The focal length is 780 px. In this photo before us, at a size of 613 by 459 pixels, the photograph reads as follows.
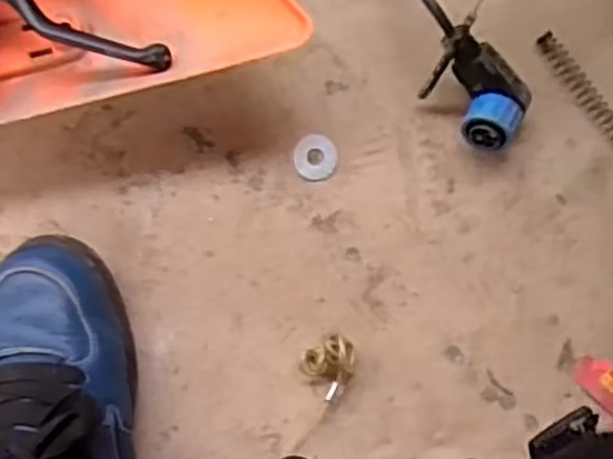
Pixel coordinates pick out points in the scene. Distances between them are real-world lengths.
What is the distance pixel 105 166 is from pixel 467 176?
228 mm

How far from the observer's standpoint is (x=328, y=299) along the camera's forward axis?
19.62 inches

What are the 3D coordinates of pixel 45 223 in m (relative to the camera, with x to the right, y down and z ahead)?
(-0.169, -0.003, 0.485)

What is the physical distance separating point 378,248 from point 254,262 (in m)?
0.079

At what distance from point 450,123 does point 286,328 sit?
0.163 meters

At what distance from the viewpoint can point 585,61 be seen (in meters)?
0.524

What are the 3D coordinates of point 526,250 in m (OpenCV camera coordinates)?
(0.137, 0.016, 0.519)

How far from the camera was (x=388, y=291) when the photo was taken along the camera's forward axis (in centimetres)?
50.5

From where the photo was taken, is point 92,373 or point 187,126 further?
point 187,126

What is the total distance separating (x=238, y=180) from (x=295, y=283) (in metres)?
0.075

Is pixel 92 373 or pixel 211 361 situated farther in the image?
pixel 211 361

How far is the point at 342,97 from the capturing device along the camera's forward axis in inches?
19.88

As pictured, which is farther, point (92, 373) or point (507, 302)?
point (507, 302)

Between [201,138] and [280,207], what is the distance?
6.7 cm

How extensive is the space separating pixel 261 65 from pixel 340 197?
9.6 centimetres

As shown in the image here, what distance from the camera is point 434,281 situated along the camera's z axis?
1.674 ft

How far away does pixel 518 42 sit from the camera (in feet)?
1.687

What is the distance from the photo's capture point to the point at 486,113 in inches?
18.72

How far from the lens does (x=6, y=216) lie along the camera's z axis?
48.7 centimetres

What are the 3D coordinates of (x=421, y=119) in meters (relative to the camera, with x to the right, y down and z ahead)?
(0.068, -0.067, 0.508)

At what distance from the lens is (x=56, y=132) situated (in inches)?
19.24
